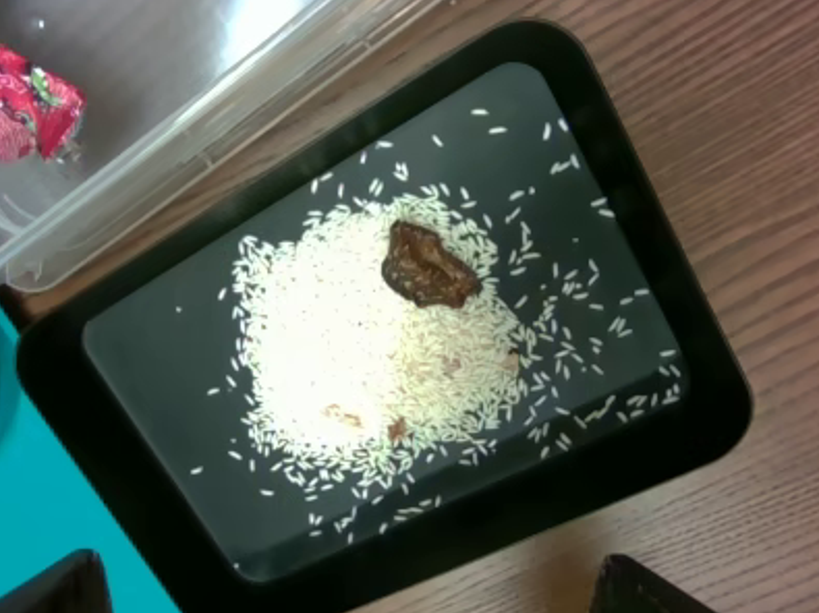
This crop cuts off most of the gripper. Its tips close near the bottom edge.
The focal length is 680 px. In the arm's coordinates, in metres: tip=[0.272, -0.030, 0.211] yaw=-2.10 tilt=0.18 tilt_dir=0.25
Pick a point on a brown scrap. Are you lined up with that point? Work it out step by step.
Brown scrap: pixel (428, 276)
Spot straight below the gripper: (410, 292)
Offset right in the picture ~ 0.007 m
Offset up in the picture ~ 0.009 m
Picture right, in the arm's axes = (cos(yaw), sin(yaw)) = (cos(-2.10), sin(-2.10)) = (-0.505, -0.863)
Picture up, in the arm's axes = (-sin(yaw), cos(yaw)) = (0.863, -0.505)
Move = offset right * picture right + offset up * picture up = 0.007 * (-0.505, -0.863) + 0.009 * (0.863, -0.505) = (0.004, -0.011) m
Goal = tip + move = (0.272, -0.030) + (0.004, -0.011) = (0.276, -0.041) m
Length of the move = sqrt(0.004**2 + (-0.011)**2) = 0.012 m
Lined up (within 0.02 m)? 0.012 < 0.02, so yes
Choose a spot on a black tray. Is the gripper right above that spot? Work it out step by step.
Black tray: pixel (125, 357)
Spot straight below the gripper: (410, 292)
Offset right in the picture ~ -0.141 m
Offset up in the picture ~ -0.043 m
Picture right, in the arm's axes = (cos(yaw), sin(yaw)) = (cos(-2.10), sin(-2.10)) = (-0.505, -0.863)
Picture up, in the arm's axes = (-sin(yaw), cos(yaw)) = (0.863, -0.505)
Move = offset right * picture right + offset up * picture up = -0.141 * (-0.505, -0.863) + (-0.043) * (0.863, -0.505) = (0.034, 0.143) m
Goal = tip + move = (0.272, -0.030) + (0.034, 0.143) = (0.306, 0.113) m
Length of the move = sqrt(0.034**2 + 0.143**2) = 0.147 m
Lined up (within 0.02 m)? 0.147 >= 0.02, so no
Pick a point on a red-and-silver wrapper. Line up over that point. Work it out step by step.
Red-and-silver wrapper: pixel (27, 106)
Spot straight below the gripper: (410, 292)
Offset right in the picture ~ -0.147 m
Offset up in the picture ~ 0.073 m
Picture right, in the arm's axes = (cos(yaw), sin(yaw)) = (cos(-2.10), sin(-2.10)) = (-0.505, -0.863)
Picture up, in the arm's axes = (-sin(yaw), cos(yaw)) = (0.863, -0.505)
Move = offset right * picture right + offset up * picture up = -0.147 * (-0.505, -0.863) + 0.073 * (0.863, -0.505) = (0.137, 0.090) m
Goal = tip + move = (0.272, -0.030) + (0.137, 0.090) = (0.409, 0.060) m
Length of the move = sqrt(0.137**2 + 0.090**2) = 0.164 m
Lined up to begin with (within 0.02 m)? 0.164 >= 0.02, so no
